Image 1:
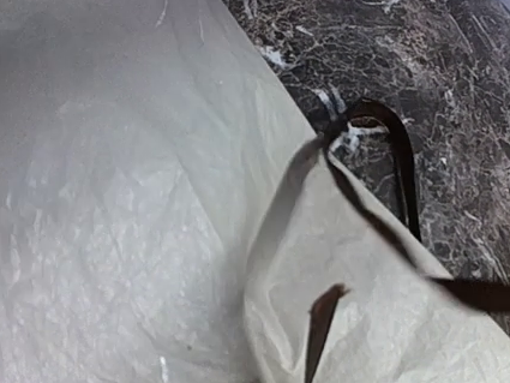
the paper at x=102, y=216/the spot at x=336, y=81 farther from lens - The spot at x=336, y=81.
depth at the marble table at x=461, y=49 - 27 cm.
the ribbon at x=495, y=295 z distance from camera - 17 cm.
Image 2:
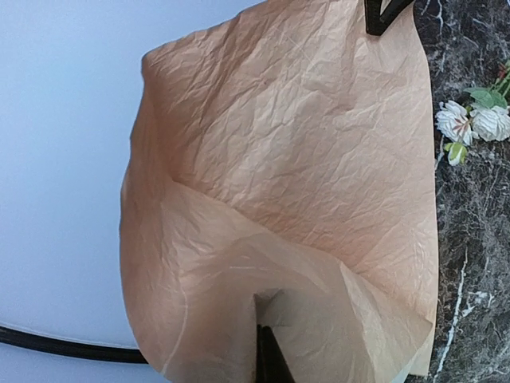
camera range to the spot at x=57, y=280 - 48 cm.
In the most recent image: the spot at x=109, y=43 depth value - 43 cm.
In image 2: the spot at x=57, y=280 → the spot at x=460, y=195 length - 76 cm.
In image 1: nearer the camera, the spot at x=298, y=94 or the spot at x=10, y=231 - The spot at x=10, y=231.
